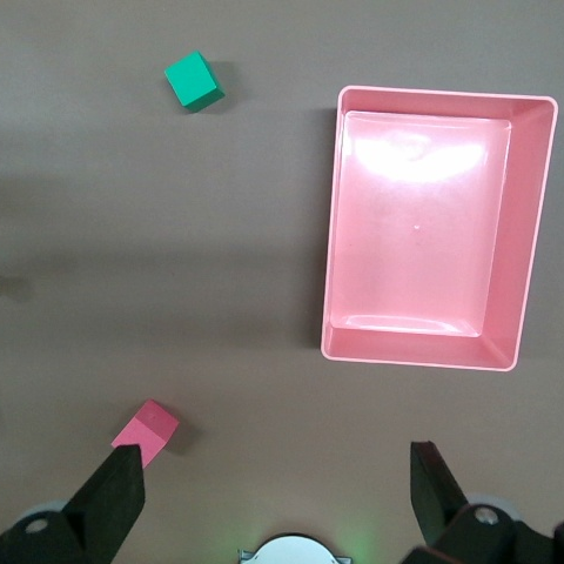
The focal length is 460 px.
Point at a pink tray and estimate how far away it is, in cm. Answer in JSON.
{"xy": [441, 170], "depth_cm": 60.7}
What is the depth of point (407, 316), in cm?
65.4
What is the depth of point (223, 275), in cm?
65.4
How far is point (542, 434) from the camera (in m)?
0.681
